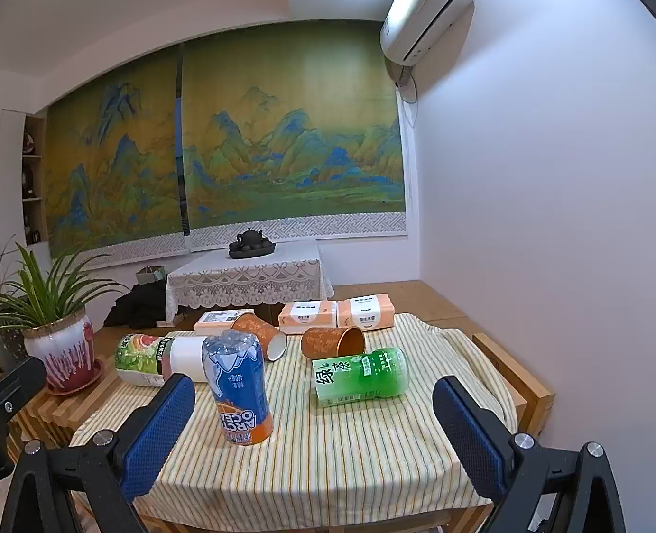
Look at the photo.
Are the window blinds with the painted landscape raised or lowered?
Lowered
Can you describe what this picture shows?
Two black gripper jaws with blue pads frame a table with a striped cloth holding drinks, brown cups and tissue packs, with a potted plant to the left and landscape-painted blinds behind.
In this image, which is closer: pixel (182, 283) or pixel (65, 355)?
pixel (65, 355)
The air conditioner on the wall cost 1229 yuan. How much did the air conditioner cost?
1229 yuan
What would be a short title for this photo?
Robot grippers over a striped tablecloth
